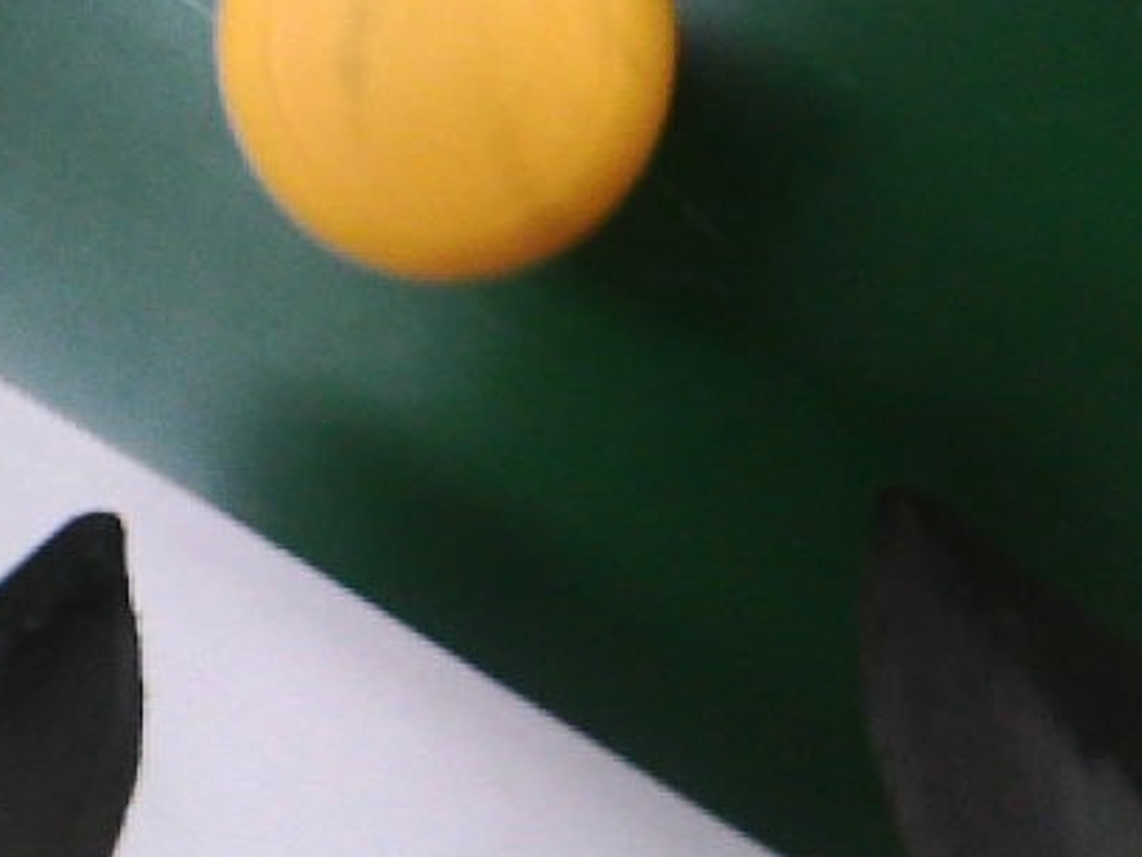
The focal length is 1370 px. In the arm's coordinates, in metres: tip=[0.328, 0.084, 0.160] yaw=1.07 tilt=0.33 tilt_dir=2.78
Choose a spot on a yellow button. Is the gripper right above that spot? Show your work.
Yellow button: pixel (449, 35)
Spot straight below the gripper: (548, 446)
Offset right in the picture ≈ -0.005 m
Offset up in the picture ≈ 0.049 m
Picture right, in the arm's axes = (cos(yaw), sin(yaw)) = (cos(1.07), sin(1.07)) = (0.480, 0.877)
Picture up, in the arm's axes = (-sin(yaw), cos(yaw)) = (-0.877, 0.480)
Move = offset right × picture right + offset up × picture up = -0.005 × (0.480, 0.877) + 0.049 × (-0.877, 0.480) = (-0.045, 0.019) m
Target = tip + move = (0.328, 0.084) + (-0.045, 0.019) = (0.283, 0.103) m
Length of the move = √((-0.045)² + 0.019²) = 0.049 m
Lined up (within 0.02 m)? 0.049 ≥ 0.02, so no
